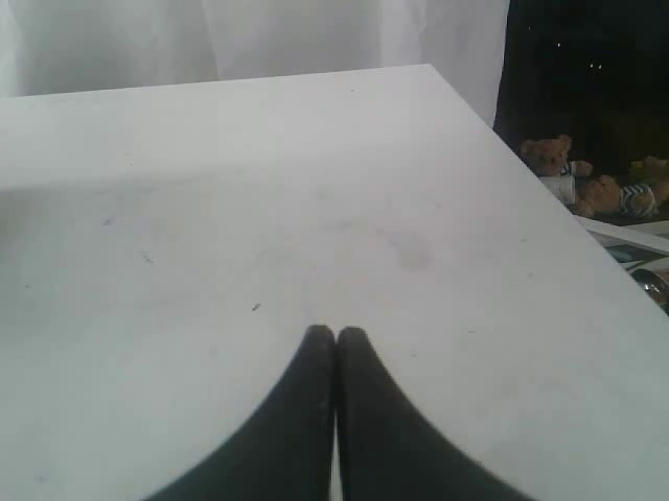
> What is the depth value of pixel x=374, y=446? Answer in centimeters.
7.2
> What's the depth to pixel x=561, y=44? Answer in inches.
66.5
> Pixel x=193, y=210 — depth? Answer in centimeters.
44.7
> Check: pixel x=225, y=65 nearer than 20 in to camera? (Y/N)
N
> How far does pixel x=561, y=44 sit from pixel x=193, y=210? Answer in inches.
63.9
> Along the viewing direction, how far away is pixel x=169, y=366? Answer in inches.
12.3
